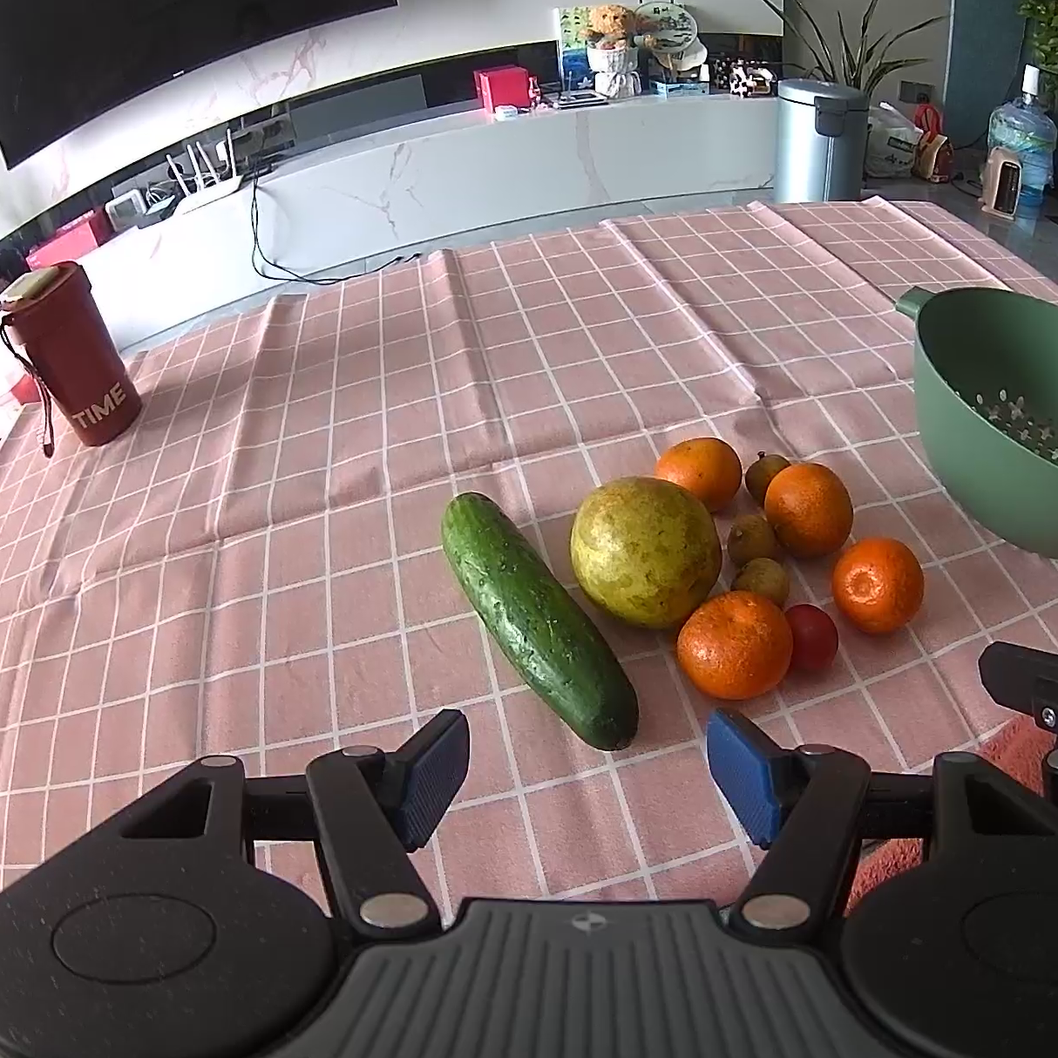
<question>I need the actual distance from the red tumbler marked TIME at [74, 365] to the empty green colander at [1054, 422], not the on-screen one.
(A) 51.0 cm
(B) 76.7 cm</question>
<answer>B</answer>
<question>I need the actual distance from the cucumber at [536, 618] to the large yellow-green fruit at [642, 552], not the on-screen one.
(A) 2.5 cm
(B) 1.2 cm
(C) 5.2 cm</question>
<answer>C</answer>
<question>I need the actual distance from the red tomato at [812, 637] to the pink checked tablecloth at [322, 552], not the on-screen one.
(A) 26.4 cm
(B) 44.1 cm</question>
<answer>A</answer>
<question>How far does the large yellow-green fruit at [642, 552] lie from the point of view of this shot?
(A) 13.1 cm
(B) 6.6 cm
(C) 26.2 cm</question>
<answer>C</answer>
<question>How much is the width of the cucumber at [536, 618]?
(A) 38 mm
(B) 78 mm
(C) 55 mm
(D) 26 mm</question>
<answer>A</answer>
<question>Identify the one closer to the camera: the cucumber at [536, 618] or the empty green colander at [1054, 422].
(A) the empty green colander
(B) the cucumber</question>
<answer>B</answer>
